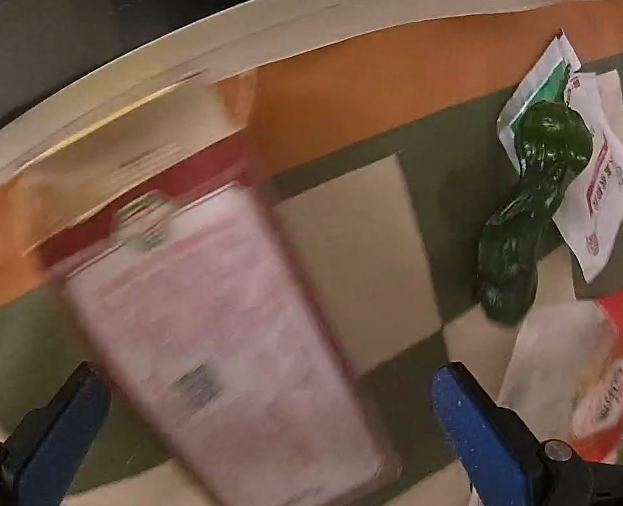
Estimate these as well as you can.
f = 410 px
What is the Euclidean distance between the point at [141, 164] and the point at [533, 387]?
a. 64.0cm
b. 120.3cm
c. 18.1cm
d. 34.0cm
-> c
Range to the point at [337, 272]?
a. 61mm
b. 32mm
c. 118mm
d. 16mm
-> c
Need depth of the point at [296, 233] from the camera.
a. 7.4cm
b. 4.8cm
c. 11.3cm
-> c
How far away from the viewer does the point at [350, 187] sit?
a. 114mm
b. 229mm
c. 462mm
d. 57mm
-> a
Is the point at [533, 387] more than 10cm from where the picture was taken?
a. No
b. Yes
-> b
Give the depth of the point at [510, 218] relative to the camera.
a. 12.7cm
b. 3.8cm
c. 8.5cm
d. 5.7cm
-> a
